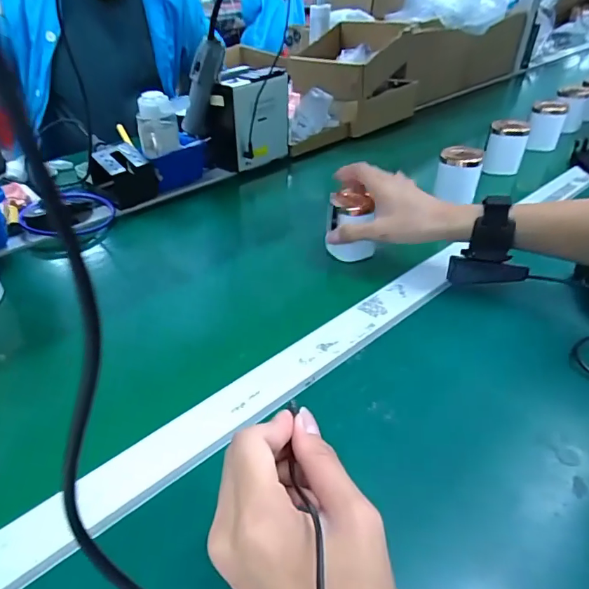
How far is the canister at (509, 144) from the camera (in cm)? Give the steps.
Endpoints: (512, 119), (499, 176)
Real span: about 9.3 cm
Span in the image = sqrt((512 - 499)^2 + (176 - 119)^2) = 58 px
Focal length: about 430 px
Depth = focal length * real span / span in the image = 430 * 9.3 / 58 = 68.9 cm
